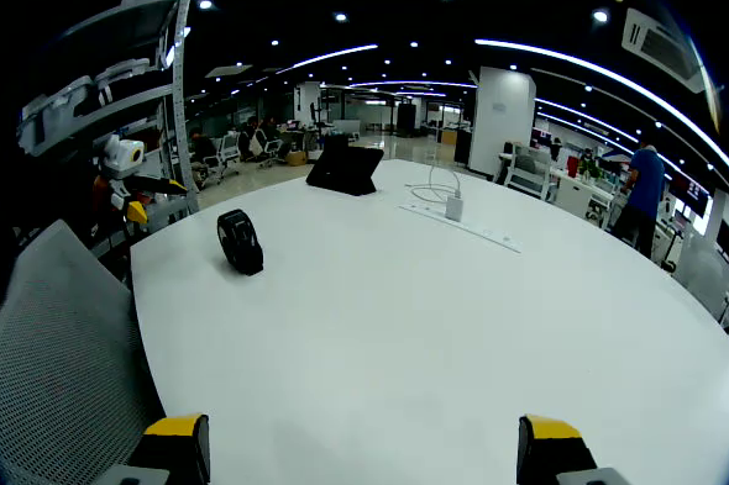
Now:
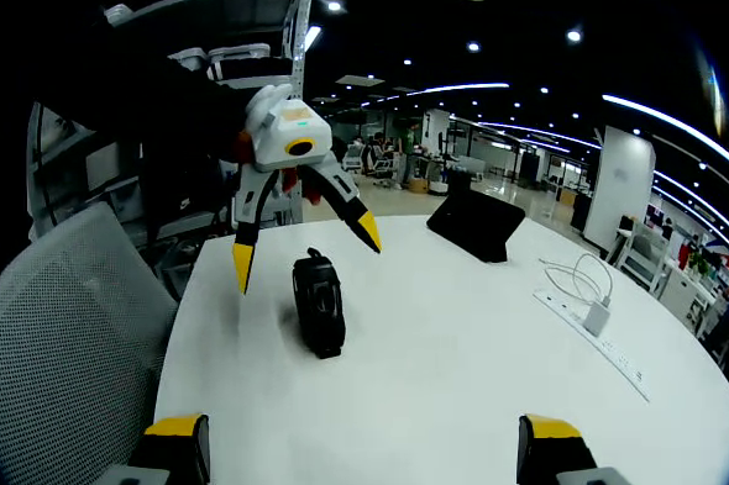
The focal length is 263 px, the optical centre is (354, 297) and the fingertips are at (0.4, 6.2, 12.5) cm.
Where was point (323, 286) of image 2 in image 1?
[241, 223]
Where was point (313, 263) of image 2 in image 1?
[230, 214]
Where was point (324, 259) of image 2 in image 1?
[237, 210]
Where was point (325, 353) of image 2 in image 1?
[251, 270]
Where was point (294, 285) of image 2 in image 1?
[220, 235]
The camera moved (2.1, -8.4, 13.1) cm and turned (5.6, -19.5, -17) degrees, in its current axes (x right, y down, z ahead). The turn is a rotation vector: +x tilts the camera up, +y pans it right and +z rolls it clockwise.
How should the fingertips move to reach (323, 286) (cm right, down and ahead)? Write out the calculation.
Same point in image 1: (241, 223)
Lens distortion: too large to triangulate
Estimated depth ≈ 25.7 cm
Right of the camera = (x − centre x) × depth ÷ focal length = (323 − 354) × 25.7 ÷ 263 = -3.0 cm
Down from the camera = (y − centre y) × depth ÷ focal length = (286 − 297) × 25.7 ÷ 263 = -1.1 cm
Offset = (right, down, depth) − fingertips = (-3.0, -1.1, 25.7) − (0.4, 6.2, 12.5) = (-3.4, -7.3, 13.2) cm
Would the fingertips close on that exact spot? no
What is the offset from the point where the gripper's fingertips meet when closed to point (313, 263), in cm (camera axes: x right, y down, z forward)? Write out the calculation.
Same point in image 1: (230, 214)
Lens distortion: too large to triangulate
Estimated depth ≈ 27.5 cm
Right of the camera = (x − centre x) × depth ÷ focal length = (313 − 354) × 27.5 ÷ 263 = -4.3 cm
Down from the camera = (y − centre y) × depth ÷ focal length = (263 − 297) × 27.5 ÷ 263 = -3.6 cm
Offset = (right, down, depth) − fingertips = (-4.3, -3.6, 27.5) − (0.4, 6.2, 12.5) = (-4.7, -9.8, 15.0) cm
Would the fingertips close on that exact spot? no
